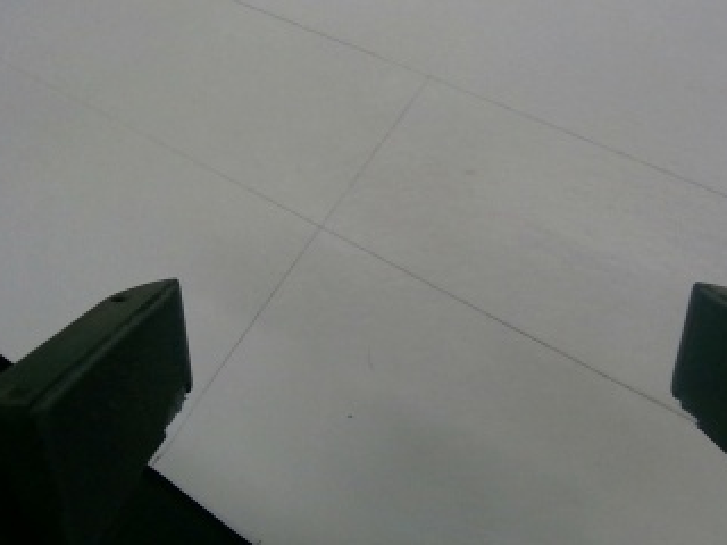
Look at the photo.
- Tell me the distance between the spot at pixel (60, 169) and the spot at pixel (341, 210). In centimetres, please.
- Straight-line distance, the spot at pixel (60, 169) to the spot at pixel (341, 210): 13.5 cm.
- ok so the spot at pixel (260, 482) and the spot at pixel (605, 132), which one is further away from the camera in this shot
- Of the spot at pixel (260, 482) and the spot at pixel (605, 132), the one farther from the camera is the spot at pixel (605, 132).
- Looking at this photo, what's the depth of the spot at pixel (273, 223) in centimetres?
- The camera's distance to the spot at pixel (273, 223) comes out to 21.1 cm.
